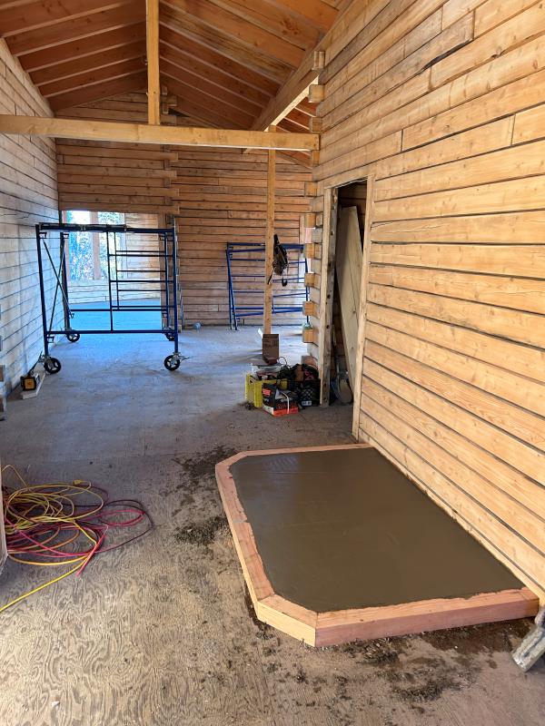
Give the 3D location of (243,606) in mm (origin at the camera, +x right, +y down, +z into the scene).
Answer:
(-134, 1143, 2393)

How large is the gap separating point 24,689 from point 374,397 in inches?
114

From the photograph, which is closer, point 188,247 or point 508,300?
point 508,300

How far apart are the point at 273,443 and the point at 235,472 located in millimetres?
845

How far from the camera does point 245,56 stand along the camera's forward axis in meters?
6.08

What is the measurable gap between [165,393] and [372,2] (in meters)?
4.17

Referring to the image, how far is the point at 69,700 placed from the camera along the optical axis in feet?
6.18

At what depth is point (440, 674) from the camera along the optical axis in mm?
2008

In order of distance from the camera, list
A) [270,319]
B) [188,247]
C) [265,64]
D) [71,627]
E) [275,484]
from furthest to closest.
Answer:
[188,247], [270,319], [265,64], [275,484], [71,627]

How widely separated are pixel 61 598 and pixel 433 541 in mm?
1893

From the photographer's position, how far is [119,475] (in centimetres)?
376

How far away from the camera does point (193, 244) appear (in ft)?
33.8

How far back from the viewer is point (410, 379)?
3.38m

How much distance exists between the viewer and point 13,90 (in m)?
5.92

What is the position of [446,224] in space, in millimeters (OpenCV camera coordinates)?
(993, -791, 2914)

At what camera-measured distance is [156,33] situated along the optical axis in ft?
16.9

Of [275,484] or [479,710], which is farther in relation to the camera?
[275,484]

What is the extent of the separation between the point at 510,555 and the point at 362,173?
3.02m

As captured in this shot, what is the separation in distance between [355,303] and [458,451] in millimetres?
2645

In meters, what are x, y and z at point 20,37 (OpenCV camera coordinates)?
(-2.84, -3.67, 5.75)

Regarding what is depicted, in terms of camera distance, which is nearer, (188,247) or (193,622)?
(193,622)

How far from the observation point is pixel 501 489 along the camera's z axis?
247cm

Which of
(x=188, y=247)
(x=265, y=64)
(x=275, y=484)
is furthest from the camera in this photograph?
(x=188, y=247)
